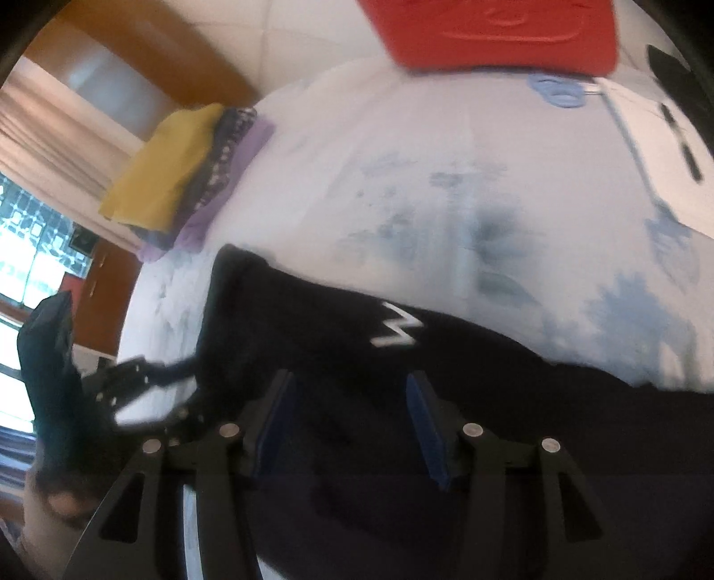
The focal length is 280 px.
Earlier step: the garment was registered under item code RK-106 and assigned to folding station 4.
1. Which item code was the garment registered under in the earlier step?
Item code RK-106
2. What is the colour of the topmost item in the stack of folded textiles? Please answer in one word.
Yellow
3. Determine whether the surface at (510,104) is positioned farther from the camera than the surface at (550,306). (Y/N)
Y
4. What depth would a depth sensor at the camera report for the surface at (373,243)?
About 0.194m
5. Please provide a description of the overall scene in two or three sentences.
A wrist-mounted or hand-held gripper is positioned above a surface covered with a pale, blue-patterned cloth, on which a dark piece of fabric is spread out. A stack of folded textiles, a red object and some white, paper-like material lie around it. A curtain and a bright window are visible at the left side of the view.
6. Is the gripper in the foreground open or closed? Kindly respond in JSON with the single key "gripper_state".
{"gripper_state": "open"}
